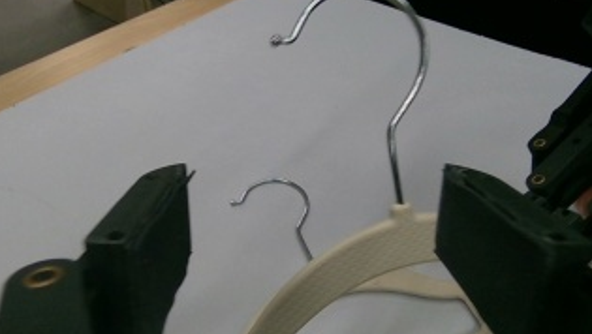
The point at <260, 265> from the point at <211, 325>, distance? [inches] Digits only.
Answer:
1.8
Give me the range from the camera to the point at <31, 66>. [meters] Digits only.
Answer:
0.428
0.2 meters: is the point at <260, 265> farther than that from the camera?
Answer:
Yes
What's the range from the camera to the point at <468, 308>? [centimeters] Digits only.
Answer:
23.6
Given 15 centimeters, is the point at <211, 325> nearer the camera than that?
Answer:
No
